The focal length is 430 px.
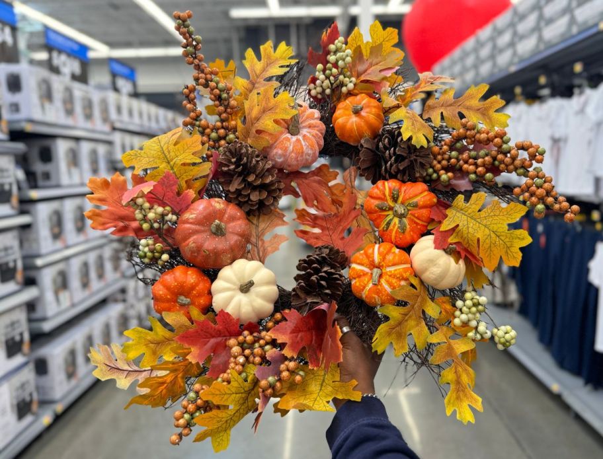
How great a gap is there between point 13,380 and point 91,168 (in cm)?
134

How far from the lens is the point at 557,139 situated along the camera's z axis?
2.76 metres

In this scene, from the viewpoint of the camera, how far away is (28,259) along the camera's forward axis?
7.33 feet

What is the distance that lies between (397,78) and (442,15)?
253 centimetres

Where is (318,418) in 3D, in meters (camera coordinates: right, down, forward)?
(0.09, 1.05, 2.39)

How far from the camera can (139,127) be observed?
3.58 meters

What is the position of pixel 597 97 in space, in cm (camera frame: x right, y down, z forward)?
(150, -67, 217)

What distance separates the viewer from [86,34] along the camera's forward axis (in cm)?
964

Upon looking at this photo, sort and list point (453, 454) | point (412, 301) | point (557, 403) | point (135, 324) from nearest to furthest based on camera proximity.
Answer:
point (412, 301) < point (453, 454) < point (557, 403) < point (135, 324)

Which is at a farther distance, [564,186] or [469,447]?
[564,186]

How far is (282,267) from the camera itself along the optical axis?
19.5 ft

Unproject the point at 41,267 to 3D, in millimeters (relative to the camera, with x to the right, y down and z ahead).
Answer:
(-1375, 203, 2277)

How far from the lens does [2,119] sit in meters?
1.98

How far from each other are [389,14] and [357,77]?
9165mm

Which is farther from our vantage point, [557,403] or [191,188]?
[557,403]

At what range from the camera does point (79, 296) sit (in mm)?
2617

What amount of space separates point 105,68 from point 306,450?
12.9 meters

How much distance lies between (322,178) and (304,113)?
0.39 feet

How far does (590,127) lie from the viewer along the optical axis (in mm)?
2371

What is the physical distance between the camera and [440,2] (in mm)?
2789

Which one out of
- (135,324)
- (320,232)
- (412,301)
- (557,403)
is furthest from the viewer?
(135,324)

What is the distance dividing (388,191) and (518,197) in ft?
0.70

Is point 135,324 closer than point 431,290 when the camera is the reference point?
No
